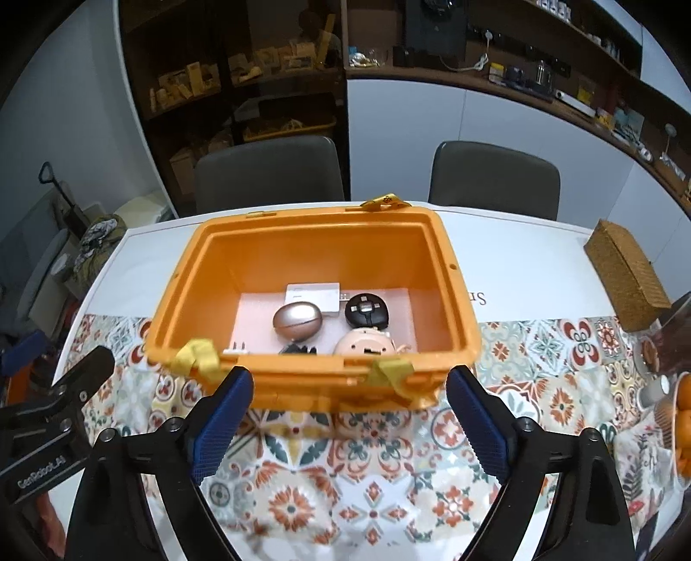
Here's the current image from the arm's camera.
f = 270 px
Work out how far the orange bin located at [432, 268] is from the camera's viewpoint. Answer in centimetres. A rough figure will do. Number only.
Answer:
26
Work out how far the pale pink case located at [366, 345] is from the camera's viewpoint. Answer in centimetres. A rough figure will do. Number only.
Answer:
28
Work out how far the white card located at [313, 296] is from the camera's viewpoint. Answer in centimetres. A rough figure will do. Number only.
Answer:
36
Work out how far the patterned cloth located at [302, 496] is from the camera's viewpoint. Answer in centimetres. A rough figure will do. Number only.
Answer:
23
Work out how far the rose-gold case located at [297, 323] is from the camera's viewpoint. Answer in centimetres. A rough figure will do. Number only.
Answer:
32
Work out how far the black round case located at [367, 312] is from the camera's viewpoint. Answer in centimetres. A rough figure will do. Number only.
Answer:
33
